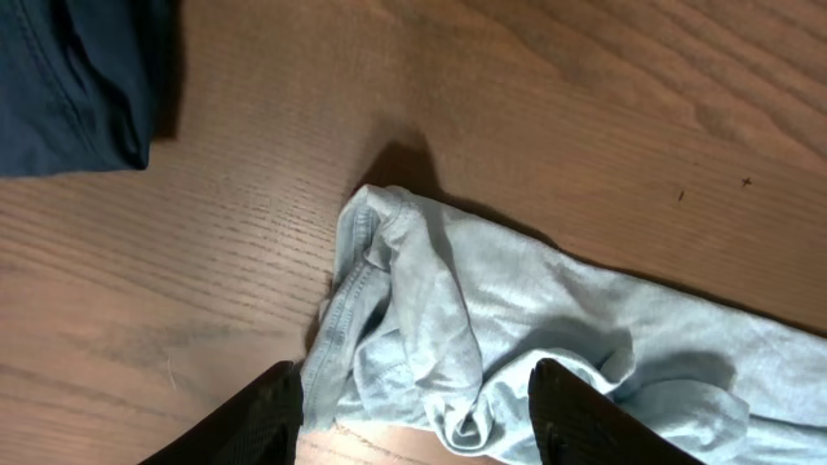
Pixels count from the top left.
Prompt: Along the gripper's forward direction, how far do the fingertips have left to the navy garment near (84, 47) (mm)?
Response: Roughly 111 mm

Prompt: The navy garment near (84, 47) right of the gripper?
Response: No

